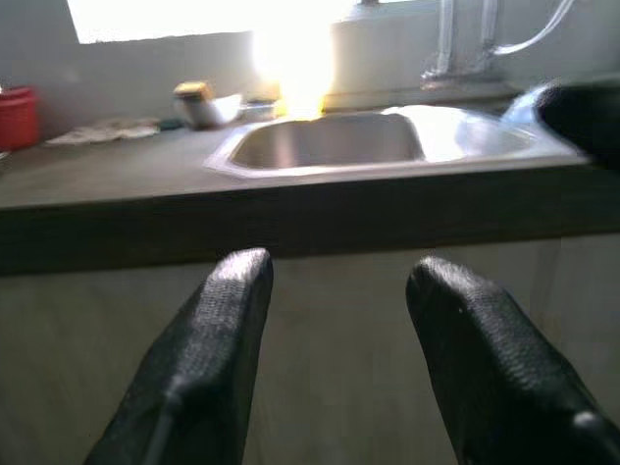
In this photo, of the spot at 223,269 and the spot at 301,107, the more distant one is the spot at 301,107.
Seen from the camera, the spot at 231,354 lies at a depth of 0.061 meters.
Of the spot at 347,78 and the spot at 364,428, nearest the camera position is the spot at 364,428.
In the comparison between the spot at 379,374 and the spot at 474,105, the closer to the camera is the spot at 379,374.
